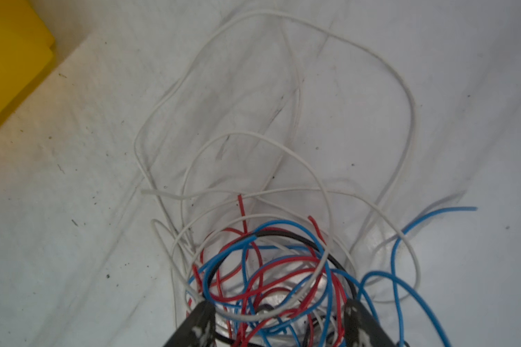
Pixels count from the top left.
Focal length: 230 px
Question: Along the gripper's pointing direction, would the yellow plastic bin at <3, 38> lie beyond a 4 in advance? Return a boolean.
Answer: False

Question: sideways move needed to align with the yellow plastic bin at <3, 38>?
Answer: Left 114 mm

